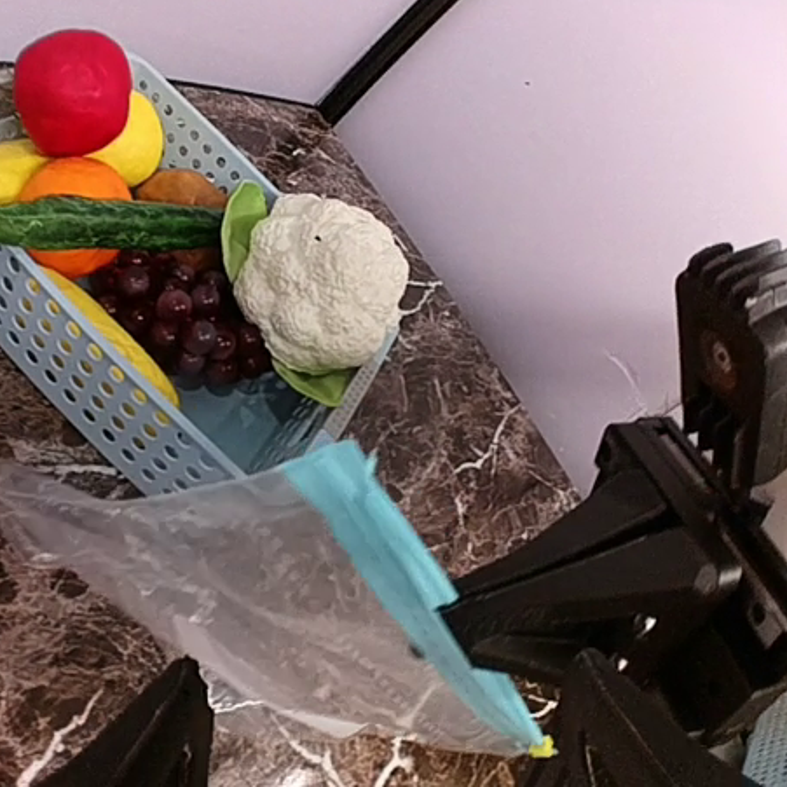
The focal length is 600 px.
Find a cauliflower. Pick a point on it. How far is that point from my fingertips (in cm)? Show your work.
Where the fingertips would meet: at (388, 688), depth: about 9.2 cm
Cauliflower: at (321, 281), depth: about 33.4 cm
Forward = object depth - fingertip depth = 33.4 - 9.2 = 24.2 cm
Right of the fingertips: about -3.2 cm
Down from the fingertips: about -10.4 cm
Total distance = sqrt(forward^2 + right^2 + down^2) = sqrt(24.2^2 + (-3.2)^2 + (-10.4)^2) = 26.5 cm
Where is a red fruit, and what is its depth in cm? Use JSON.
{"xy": [72, 81], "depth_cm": 26.6}
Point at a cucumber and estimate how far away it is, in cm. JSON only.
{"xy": [53, 224], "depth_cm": 23.9}
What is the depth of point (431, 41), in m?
0.728
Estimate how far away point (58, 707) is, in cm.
21.8
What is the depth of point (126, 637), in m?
0.262
